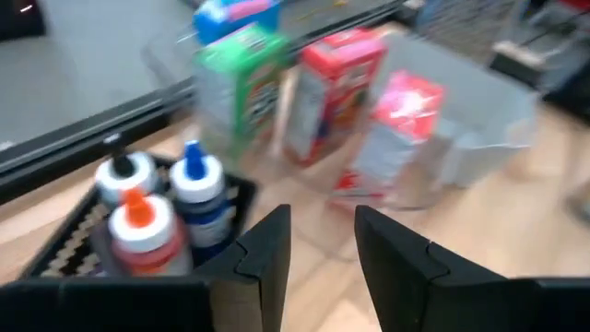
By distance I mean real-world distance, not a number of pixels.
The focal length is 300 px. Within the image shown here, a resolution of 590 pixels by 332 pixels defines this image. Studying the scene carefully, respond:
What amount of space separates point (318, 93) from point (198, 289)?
0.230 meters

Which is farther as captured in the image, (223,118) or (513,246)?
(513,246)

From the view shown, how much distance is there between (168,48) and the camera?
0.265m

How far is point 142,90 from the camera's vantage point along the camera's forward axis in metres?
1.663

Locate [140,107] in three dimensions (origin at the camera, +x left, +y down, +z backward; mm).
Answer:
(166, -65, -313)

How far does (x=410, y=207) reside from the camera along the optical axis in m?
0.315

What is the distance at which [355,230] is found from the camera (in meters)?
0.106

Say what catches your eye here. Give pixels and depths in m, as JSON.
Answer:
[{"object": "black tray", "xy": [64, 242], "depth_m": 0.186}]

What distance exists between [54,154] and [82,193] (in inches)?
1.68

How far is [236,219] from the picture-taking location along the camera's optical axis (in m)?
0.229

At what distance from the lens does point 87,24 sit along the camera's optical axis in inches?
77.64

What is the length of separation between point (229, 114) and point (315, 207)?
0.410 feet

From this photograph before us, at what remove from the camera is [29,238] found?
0.229 m

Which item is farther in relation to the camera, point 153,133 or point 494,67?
point 494,67

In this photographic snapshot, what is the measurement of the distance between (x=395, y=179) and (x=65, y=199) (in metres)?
0.278

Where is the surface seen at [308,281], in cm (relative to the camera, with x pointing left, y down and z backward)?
(-0.9, 9.3, -24.7)

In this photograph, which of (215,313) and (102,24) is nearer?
(215,313)

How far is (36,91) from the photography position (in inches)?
59.32
